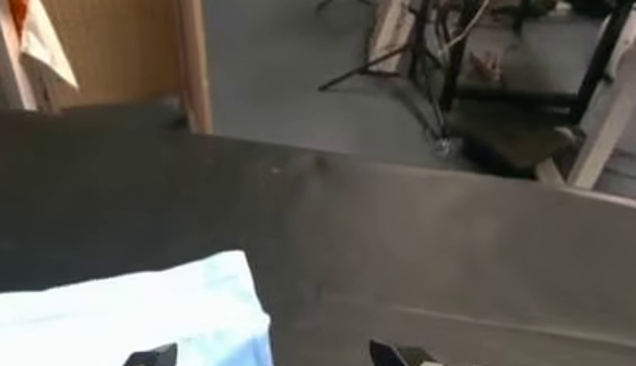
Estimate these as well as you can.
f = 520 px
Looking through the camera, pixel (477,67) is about 253 centimetres away.
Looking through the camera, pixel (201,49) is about 136 centimetres away.
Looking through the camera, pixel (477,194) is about 37 centimetres away.
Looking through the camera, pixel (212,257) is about 29 centimetres away.
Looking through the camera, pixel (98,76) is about 179 centimetres away.
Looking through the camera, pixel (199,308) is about 26 centimetres away.
